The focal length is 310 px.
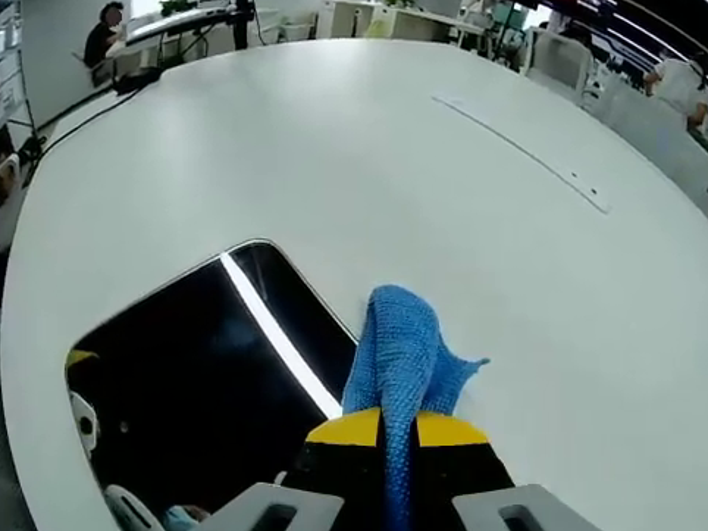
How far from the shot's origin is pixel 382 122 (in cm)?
31.4

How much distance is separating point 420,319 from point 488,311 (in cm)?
6.4

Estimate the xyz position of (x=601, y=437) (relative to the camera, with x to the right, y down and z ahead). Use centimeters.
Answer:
(14.0, 10.0, 11.5)

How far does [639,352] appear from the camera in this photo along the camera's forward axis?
0.153 m

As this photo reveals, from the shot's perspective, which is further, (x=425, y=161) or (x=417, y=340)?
(x=425, y=161)

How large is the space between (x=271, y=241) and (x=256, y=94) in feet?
0.916

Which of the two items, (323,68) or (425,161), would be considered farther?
(323,68)

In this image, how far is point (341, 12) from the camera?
10.696 feet

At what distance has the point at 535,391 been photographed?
5.34 inches

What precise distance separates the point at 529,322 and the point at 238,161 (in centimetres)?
25.2

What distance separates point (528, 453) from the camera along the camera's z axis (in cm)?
11.4

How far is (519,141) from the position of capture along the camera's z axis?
338mm

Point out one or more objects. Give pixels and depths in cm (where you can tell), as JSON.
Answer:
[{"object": "mirror", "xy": [201, 387]}, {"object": "white worktop", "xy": [510, 211], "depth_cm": 23.5}, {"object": "blue cloth", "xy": [400, 372], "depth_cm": 10.6}]

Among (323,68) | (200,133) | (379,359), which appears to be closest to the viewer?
(379,359)

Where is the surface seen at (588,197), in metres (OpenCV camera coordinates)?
(0.270, -0.082, 0.279)

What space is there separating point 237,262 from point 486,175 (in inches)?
9.12

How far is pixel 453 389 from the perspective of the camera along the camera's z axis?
4.46 inches

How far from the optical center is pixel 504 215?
9.03 inches
